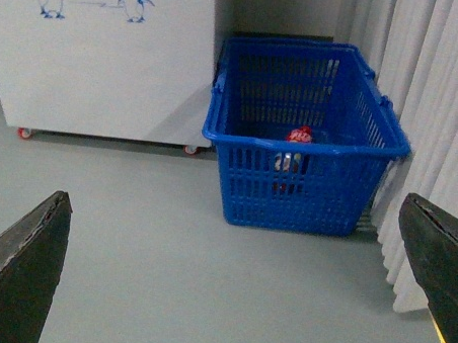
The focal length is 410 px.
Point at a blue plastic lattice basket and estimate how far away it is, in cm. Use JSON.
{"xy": [344, 114], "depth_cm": 95.4}
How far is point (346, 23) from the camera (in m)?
1.079
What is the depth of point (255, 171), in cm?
74.3
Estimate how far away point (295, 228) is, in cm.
81.5
